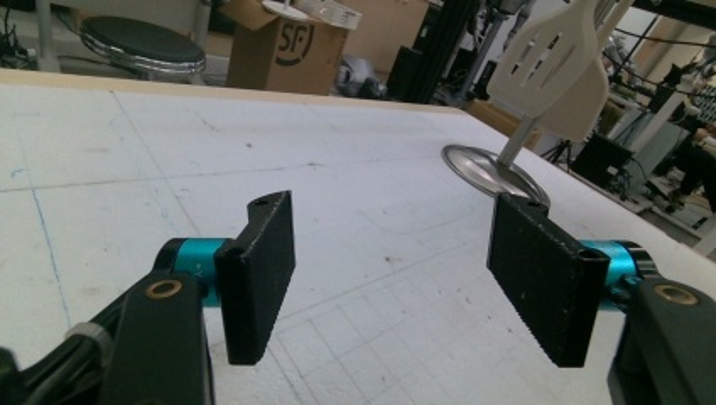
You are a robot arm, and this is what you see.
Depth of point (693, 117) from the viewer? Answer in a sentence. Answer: Judging by eye, point (693, 117) is 281.9 cm from the camera.
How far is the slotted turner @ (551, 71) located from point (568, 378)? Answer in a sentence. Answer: The segment joining the slotted turner @ (551, 71) and point (568, 378) has a length of 30.2 cm.
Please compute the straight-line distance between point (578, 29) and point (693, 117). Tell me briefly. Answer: Straight-line distance, point (578, 29) to point (693, 117): 346.4 cm.
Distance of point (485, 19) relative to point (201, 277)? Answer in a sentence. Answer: A straight line from point (201, 277) to point (485, 19) would be 382.5 cm long.
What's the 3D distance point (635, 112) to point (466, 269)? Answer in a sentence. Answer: Taking depth into account, point (635, 112) and point (466, 269) are 363.8 cm apart.
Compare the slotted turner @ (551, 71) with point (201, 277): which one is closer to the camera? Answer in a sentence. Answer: Between the slotted turner @ (551, 71) and point (201, 277), the one that comes first in depth is point (201, 277).
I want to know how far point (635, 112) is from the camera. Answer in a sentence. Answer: The picture puts point (635, 112) at a depth of 303.2 cm.
